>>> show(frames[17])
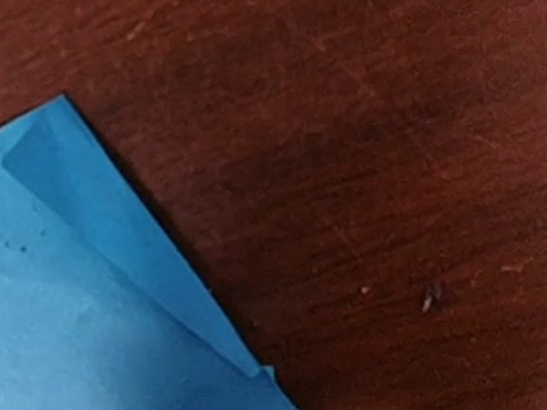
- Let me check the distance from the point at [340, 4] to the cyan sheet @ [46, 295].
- The distance is about 6.9 cm.
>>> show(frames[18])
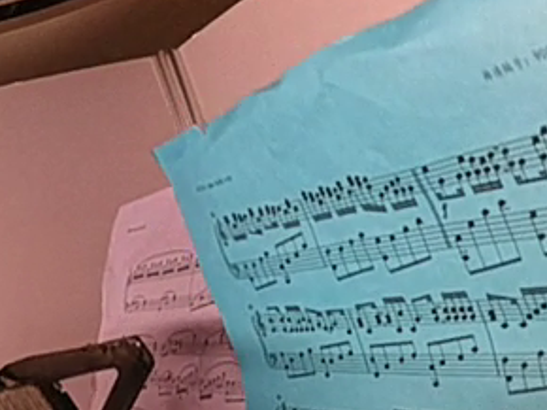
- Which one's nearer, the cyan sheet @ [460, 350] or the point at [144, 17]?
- The cyan sheet @ [460, 350] is nearer.
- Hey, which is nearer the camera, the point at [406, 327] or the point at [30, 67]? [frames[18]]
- The point at [406, 327], by the look of it.
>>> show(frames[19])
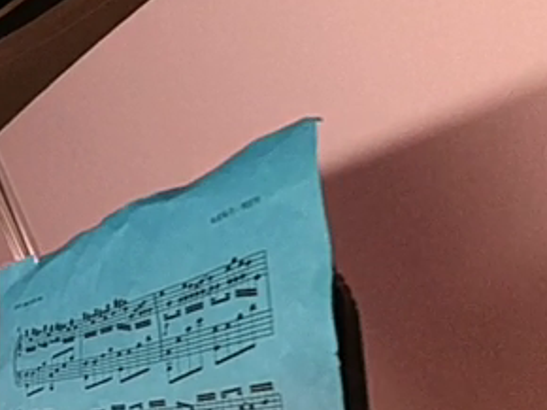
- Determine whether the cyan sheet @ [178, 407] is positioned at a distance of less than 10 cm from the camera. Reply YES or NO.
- NO
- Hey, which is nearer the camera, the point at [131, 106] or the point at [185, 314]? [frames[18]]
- It's the point at [185, 314].
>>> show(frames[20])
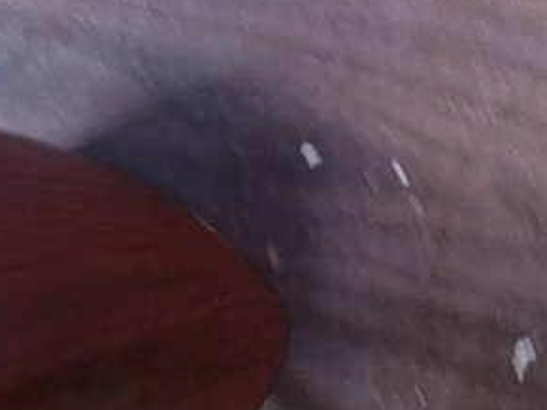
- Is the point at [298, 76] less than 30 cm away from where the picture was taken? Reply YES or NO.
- YES
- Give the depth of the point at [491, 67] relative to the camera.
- About 14.2 cm.
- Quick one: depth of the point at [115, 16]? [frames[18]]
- Estimated at 336.9 cm.
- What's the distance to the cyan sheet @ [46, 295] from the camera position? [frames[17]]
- 10.6 cm.
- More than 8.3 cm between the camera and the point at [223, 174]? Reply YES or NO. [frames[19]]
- YES
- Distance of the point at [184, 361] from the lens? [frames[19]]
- I'd say 19.9 cm.
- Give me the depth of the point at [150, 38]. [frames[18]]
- About 338.9 cm.
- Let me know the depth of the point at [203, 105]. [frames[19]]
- Roughly 63.9 cm.
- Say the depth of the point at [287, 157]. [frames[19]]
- I'd estimate 18.2 cm.
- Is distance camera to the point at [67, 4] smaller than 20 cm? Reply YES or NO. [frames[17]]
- YES
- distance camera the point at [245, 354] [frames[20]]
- 11.6 cm from the camera.
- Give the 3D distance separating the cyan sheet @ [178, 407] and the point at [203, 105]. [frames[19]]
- My estimate is 47.2 cm.
